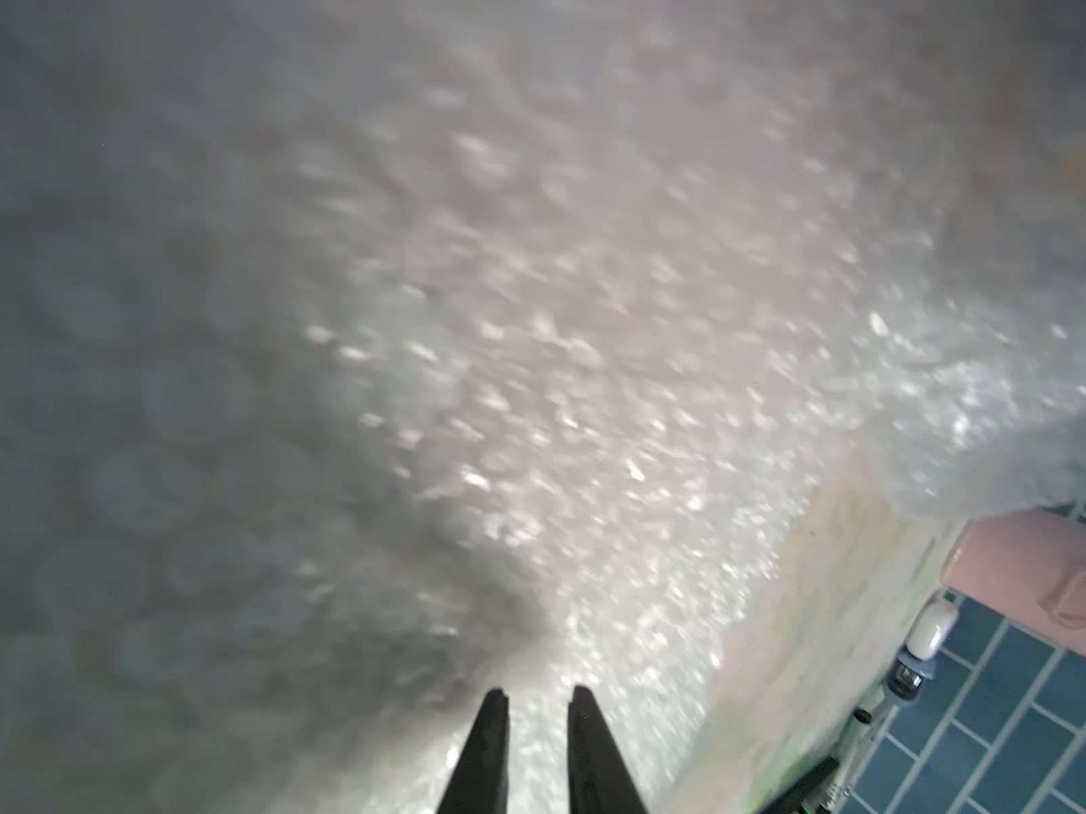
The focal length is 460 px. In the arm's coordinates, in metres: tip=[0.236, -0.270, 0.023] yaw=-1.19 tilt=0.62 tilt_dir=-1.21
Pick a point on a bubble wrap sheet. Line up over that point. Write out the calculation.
Bubble wrap sheet: at (415, 320)
Where the gripper would land: (523, 664)
Offset right in the image: about -0.015 m
Offset up in the image: about 0.073 m
Image right, in the arm's axes = (cos(yaw), sin(yaw)) = (cos(-1.19), sin(-1.19)) = (0.372, -0.928)
Image up, in the arm's axes = (-sin(yaw), cos(yaw)) = (0.928, 0.372)
Move = offset right * image right + offset up * image up = -0.015 * (0.372, -0.928) + 0.073 * (0.928, 0.372) = (0.062, 0.041) m
Target = tip + move = (0.236, -0.270) + (0.062, 0.041) = (0.298, -0.229) m
Distance to move = sqrt(0.062^2 + 0.041^2) = 0.074 m
Already lined up (within 0.02 m)? 0.074 >= 0.02, so no
